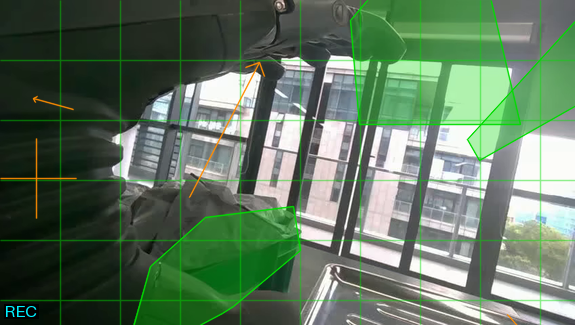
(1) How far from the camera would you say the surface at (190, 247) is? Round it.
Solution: roughly 0.22 m
